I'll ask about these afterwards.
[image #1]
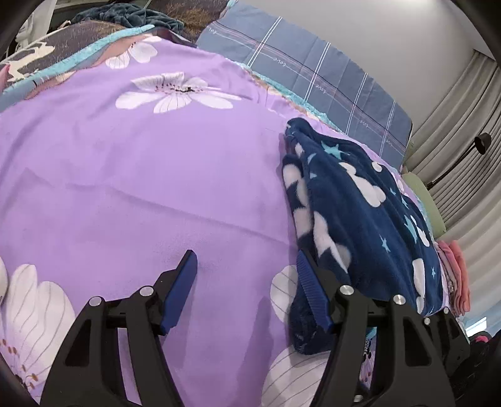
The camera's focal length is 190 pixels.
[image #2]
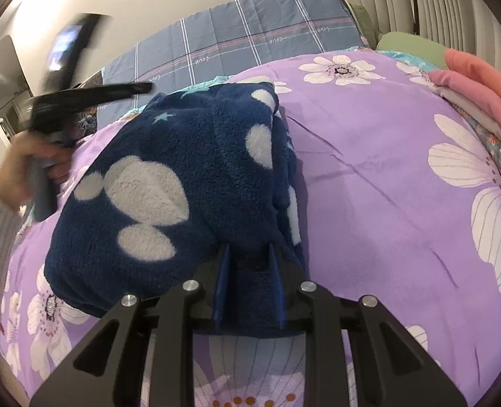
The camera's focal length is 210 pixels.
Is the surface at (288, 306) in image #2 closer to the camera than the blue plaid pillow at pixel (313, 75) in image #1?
yes
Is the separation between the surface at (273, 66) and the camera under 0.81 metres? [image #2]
yes
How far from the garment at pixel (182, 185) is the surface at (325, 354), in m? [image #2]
0.11
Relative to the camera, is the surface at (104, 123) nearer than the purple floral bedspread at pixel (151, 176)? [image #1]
no
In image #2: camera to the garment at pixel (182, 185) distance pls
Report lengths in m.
0.12
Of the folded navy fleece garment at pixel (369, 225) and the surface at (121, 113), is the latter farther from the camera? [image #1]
yes
